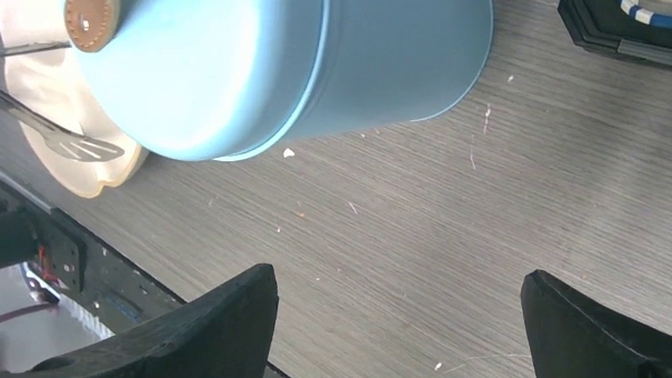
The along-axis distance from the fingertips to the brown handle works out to 2.6 in.
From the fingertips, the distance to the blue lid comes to 3.3 in.
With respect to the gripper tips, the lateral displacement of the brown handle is 3.9 in to the left.
